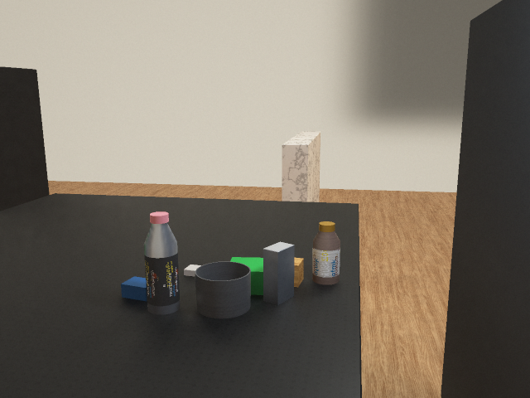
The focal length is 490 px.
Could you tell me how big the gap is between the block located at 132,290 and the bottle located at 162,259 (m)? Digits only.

0.02

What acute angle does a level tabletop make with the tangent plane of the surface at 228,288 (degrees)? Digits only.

90

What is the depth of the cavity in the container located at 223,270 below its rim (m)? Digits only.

0.06

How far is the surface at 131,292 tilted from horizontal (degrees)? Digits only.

90

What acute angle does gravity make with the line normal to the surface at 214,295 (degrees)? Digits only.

89

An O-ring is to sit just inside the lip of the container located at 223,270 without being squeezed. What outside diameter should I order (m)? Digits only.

0.09

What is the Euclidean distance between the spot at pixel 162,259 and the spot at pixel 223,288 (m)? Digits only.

0.11

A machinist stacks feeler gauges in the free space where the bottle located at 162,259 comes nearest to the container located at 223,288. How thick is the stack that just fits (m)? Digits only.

0.03

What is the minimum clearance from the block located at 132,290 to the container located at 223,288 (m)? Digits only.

0.09

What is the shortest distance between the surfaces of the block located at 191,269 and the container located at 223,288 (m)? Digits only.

0.11

